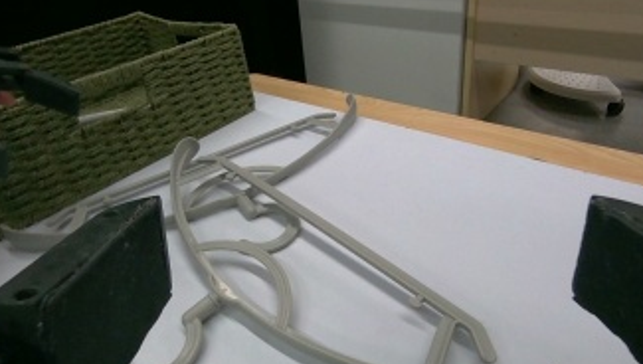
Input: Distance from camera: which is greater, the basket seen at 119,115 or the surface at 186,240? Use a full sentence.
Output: Of the basket seen at 119,115 and the surface at 186,240, the more remote from the camera is the basket seen at 119,115.
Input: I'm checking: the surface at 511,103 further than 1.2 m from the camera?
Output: Yes.
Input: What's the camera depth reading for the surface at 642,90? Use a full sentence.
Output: The range from the camera to the surface at 642,90 is 1.796 m.
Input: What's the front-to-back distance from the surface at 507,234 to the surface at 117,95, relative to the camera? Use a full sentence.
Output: The surface at 117,95 sits deeper in the scene than the surface at 507,234, by 0.137 m.
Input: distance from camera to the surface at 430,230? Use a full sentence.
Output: The surface at 430,230 has a depth from the camera of 0.364 m.
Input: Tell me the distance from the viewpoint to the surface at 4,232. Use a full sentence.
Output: The depth of the surface at 4,232 is 0.407 m.
